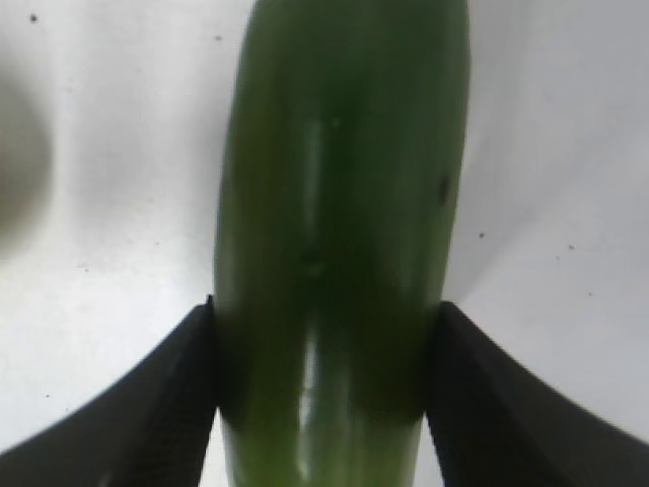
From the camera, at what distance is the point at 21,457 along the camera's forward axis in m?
0.063

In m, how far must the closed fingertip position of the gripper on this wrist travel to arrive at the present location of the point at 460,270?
0.038

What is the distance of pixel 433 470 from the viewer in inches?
6.14

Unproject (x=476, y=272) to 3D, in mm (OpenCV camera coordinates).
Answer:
(38, 12, 126)

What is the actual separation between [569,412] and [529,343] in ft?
0.211

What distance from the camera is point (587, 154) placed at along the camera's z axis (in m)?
0.113

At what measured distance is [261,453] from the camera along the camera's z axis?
3.87 inches

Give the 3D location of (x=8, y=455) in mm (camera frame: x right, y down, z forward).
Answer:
(-40, 29, 63)

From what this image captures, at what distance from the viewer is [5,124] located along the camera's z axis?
0.113 m

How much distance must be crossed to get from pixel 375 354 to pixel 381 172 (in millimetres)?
34

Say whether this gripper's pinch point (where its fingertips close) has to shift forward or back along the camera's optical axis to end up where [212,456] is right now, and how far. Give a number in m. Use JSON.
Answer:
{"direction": "forward", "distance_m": 0.032}

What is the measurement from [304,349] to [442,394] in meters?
0.031

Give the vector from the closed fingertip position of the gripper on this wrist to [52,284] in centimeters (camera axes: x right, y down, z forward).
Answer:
(-7.0, -1.0, 0.9)

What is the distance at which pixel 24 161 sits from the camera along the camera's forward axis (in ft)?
0.382

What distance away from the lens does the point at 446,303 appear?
0.113 m

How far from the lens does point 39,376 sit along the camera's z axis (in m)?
0.142

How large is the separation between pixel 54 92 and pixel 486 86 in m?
0.094

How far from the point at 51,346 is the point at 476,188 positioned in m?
0.120

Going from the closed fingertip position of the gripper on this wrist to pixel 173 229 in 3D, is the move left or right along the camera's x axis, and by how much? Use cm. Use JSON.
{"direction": "left", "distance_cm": 3.7}

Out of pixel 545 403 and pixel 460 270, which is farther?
pixel 460 270

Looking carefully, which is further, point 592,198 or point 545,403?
point 592,198

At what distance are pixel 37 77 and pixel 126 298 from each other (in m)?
0.057

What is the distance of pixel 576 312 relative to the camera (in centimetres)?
13.1

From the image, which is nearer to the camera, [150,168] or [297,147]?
[297,147]

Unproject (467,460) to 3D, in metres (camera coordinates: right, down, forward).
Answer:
(0.024, 0.041, 0.087)
